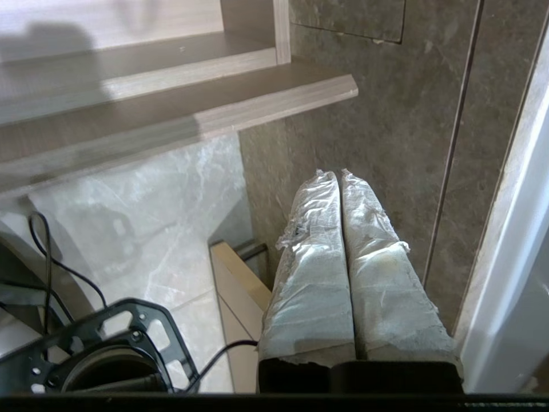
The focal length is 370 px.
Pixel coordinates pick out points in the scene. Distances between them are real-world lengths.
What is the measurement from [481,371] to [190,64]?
576 mm

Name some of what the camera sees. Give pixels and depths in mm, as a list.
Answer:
- low wooden box [235, 286]: 873 mm

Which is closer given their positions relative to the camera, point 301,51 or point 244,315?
point 301,51

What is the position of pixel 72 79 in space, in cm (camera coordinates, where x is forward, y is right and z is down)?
(32.9, -17.2, -10.9)

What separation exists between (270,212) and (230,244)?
0.18 meters

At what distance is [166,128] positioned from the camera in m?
0.29

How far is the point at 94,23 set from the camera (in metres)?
0.40

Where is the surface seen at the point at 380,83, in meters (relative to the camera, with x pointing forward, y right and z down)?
(0.429, 0.126, -0.146)

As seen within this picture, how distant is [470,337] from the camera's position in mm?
483

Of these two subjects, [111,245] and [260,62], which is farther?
[111,245]

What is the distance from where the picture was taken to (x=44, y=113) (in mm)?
304

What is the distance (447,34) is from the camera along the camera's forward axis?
33.4 cm

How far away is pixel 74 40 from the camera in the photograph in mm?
398

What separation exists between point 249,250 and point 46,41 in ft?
2.18

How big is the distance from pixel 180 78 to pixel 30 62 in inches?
6.28

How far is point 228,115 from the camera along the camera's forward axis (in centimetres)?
30.5

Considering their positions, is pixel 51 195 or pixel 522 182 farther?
pixel 51 195

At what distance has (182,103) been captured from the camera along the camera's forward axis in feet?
1.03
